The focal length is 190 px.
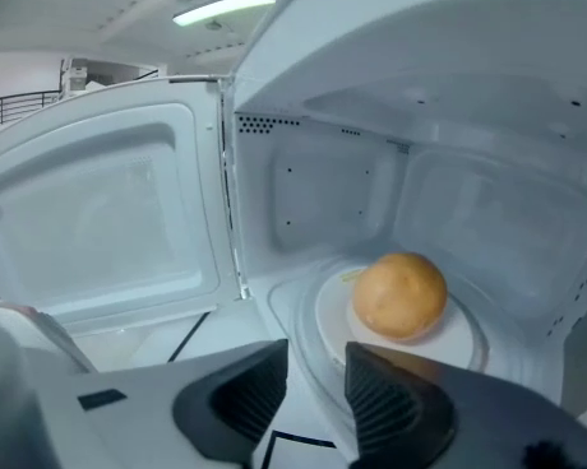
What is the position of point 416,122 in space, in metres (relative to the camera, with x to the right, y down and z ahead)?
(0.137, -0.132, 0.177)

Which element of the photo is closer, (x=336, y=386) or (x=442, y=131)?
(x=336, y=386)

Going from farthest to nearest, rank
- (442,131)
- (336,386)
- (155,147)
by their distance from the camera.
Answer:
(442,131) → (155,147) → (336,386)

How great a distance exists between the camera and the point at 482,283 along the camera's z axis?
175 mm

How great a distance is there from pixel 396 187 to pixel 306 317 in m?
0.247

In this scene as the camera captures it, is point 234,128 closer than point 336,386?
No

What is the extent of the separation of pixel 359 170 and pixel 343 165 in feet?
0.101

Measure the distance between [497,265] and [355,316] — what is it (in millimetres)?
203

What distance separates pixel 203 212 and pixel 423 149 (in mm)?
296

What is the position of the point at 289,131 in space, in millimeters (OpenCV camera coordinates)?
(-6, -99, 175)

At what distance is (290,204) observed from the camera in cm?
22.0

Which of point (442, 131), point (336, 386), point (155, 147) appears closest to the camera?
point (336, 386)

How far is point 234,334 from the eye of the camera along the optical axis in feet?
0.664

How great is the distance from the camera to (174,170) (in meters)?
0.159

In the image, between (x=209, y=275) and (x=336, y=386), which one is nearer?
(x=336, y=386)

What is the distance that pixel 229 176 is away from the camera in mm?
174

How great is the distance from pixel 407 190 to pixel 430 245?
0.096m

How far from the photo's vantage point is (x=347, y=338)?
135mm

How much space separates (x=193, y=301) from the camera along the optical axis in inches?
8.38

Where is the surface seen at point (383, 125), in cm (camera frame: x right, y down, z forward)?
(9.6, -12.4, 18.5)

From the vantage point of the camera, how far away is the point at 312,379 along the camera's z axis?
118 mm

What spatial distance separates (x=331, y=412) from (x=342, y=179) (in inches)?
9.72

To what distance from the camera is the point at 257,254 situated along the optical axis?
215 millimetres
